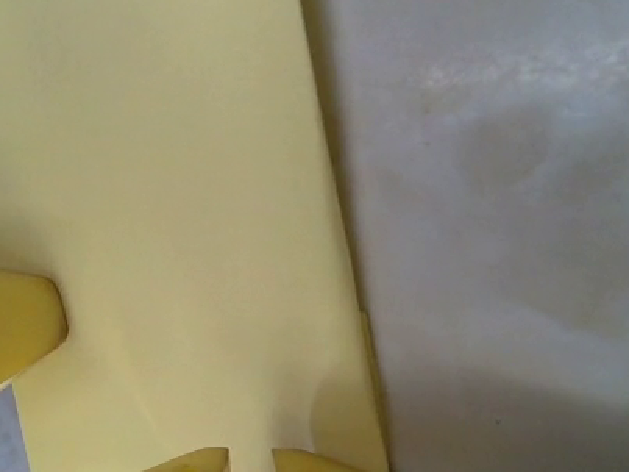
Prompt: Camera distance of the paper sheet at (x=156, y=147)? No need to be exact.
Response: 10 cm

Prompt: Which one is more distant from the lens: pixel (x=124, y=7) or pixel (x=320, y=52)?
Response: pixel (x=124, y=7)

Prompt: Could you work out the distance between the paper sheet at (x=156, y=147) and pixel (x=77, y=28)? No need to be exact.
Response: 3 cm

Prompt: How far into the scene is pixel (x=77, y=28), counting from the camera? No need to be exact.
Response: 11 cm

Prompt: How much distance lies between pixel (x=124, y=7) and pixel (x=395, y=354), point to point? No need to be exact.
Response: 7 cm

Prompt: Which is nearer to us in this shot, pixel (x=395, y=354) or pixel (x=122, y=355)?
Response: pixel (x=395, y=354)

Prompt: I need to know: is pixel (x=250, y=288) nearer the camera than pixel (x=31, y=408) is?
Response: yes

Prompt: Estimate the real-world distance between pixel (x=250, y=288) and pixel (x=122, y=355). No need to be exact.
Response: 5 cm

